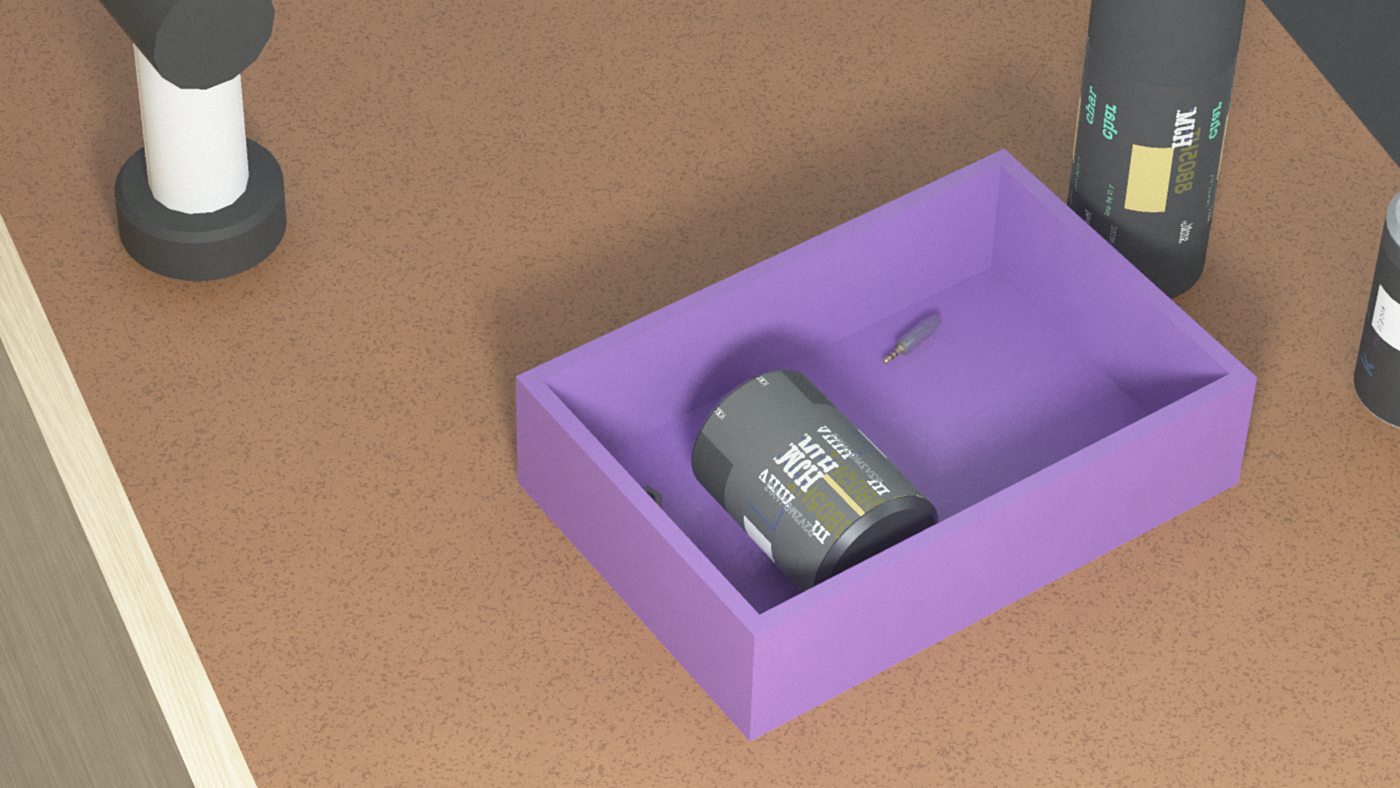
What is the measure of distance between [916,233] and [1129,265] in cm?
11.4

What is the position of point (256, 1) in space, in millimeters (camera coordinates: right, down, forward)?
(-220, -195, 1912)

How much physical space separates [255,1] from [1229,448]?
0.53 metres

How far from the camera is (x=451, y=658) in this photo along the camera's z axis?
183.9 cm

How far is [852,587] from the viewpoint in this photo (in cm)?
177.7

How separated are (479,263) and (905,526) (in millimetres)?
324

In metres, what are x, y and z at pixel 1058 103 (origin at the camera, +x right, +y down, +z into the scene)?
(0.198, -0.161, 2.131)

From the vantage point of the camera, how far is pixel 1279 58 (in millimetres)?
2162

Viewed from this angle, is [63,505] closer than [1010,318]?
Yes

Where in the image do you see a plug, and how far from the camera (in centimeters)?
(914, 337), 198.2 centimeters

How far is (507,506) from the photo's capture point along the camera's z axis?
1909 millimetres

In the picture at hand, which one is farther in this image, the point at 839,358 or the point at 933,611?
the point at 839,358

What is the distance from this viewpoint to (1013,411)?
1.96 metres

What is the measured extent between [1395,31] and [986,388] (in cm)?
126.9

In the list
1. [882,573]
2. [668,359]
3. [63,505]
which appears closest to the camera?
[63,505]

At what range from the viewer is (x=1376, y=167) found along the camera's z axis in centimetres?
209.9

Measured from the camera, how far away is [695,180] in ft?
6.83

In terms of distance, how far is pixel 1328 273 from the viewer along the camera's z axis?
203.9 cm
